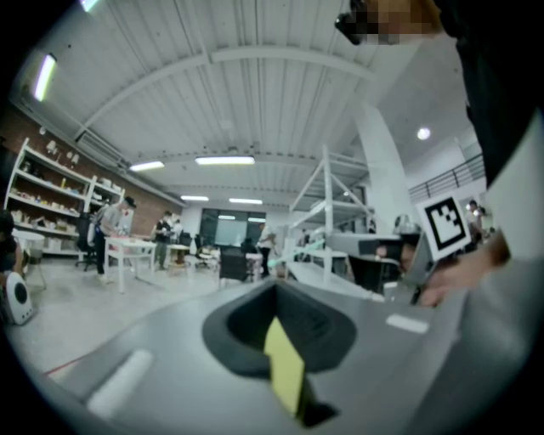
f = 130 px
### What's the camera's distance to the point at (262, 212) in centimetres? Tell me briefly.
Looks like 504 cm.

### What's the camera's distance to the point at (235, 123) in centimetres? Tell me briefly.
Looks like 178 cm.

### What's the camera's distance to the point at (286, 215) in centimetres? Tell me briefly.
Looks like 515 cm.

